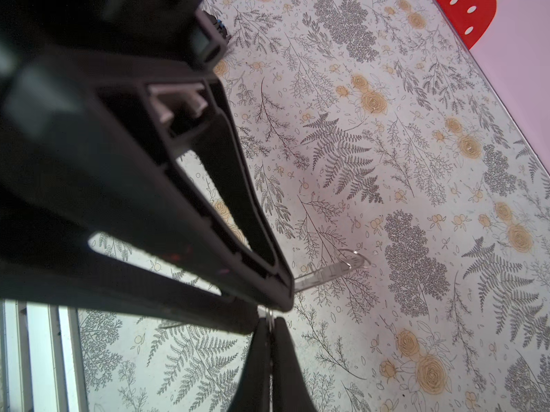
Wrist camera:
So how far away from us is the key seen at (329, 274) in this picture? -> 30 centimeters
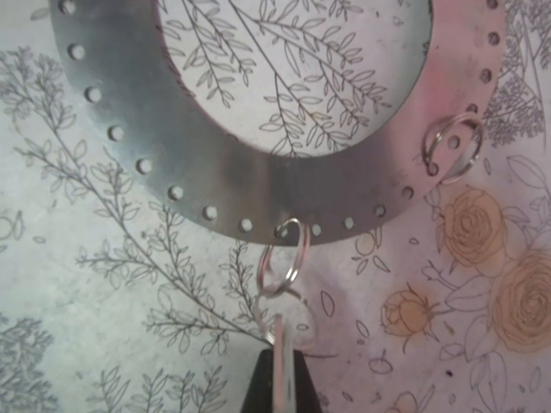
So how far away from us is the key seen at (280, 336) in this picture? -> 10 centimeters
